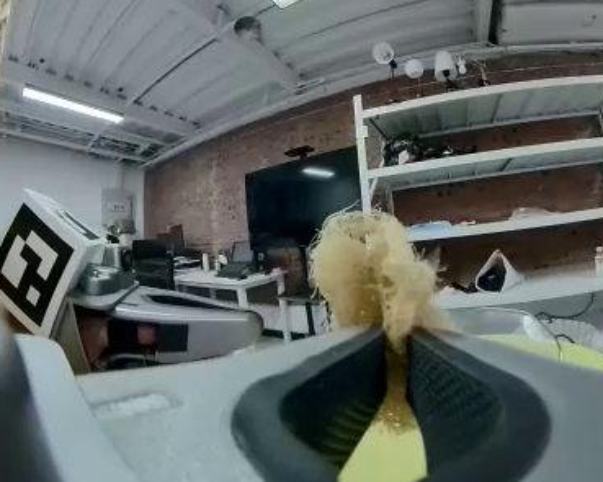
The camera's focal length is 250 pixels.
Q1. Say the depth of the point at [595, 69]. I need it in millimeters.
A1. Approximately 791 millimeters.

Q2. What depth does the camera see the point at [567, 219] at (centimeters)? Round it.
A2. It's 82 centimeters away.

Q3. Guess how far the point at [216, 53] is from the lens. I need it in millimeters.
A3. Approximately 2186 millimeters.

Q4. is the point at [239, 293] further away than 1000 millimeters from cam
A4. yep

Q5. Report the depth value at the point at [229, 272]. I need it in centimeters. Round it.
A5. Roughly 244 centimeters from the viewpoint.

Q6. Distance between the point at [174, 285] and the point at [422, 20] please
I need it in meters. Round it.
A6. Around 3.53 meters, point to point.

